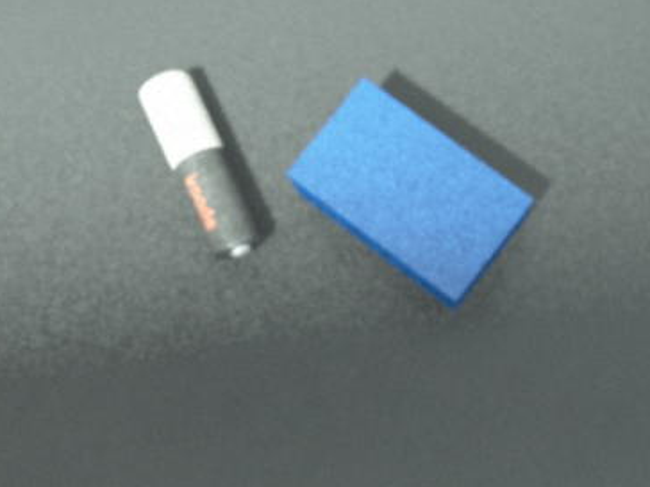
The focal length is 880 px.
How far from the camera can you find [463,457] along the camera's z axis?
0.221 m

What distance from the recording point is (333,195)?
21.7cm

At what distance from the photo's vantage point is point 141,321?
23.9cm

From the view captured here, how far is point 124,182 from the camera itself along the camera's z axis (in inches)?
9.74

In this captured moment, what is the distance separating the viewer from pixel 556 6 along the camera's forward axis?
241 millimetres

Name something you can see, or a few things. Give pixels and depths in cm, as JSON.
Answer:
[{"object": "block", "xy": [409, 193], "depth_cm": 21.4}, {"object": "battery", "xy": [202, 166], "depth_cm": 23.0}]
